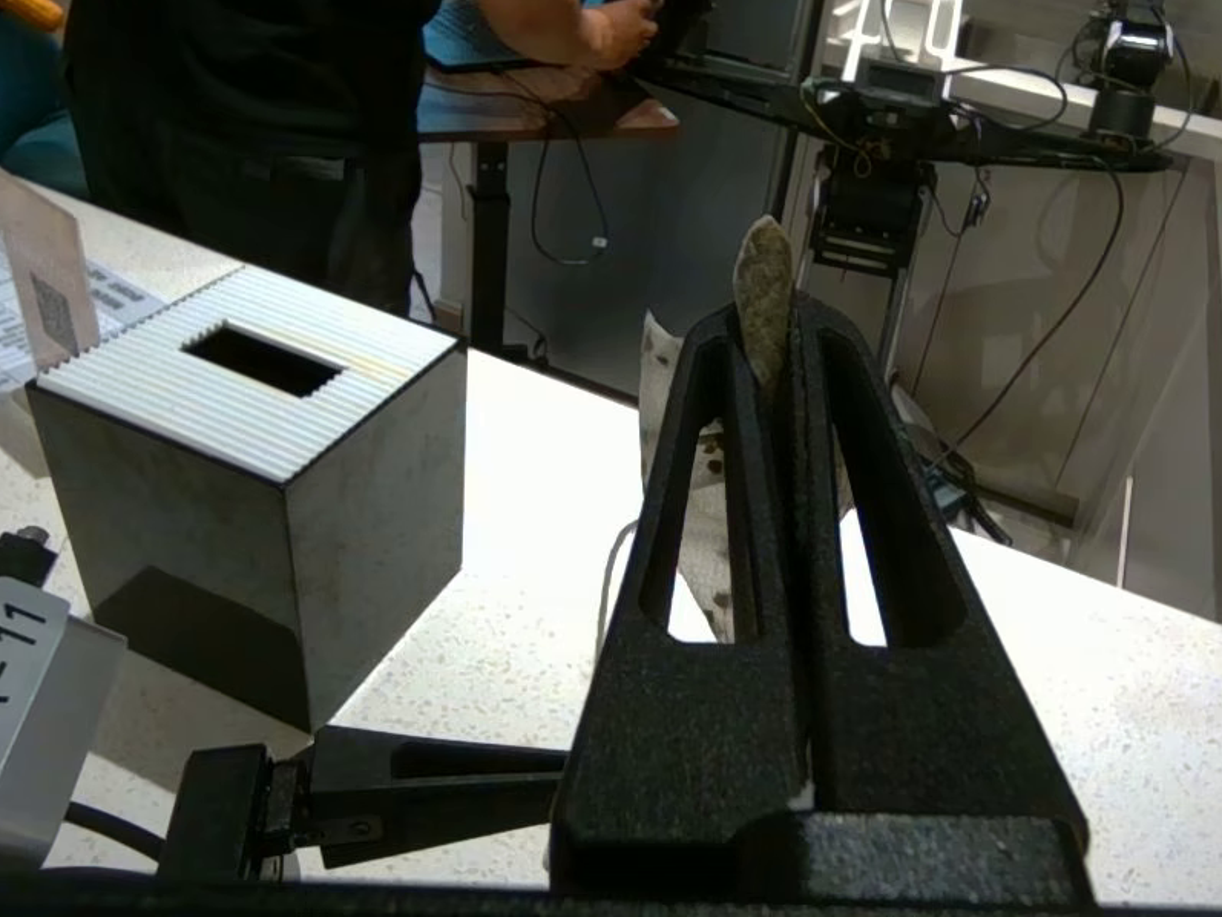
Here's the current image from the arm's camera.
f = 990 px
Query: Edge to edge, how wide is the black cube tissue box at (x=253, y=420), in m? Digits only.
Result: 0.222
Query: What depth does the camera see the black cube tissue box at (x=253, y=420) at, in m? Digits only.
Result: 0.414
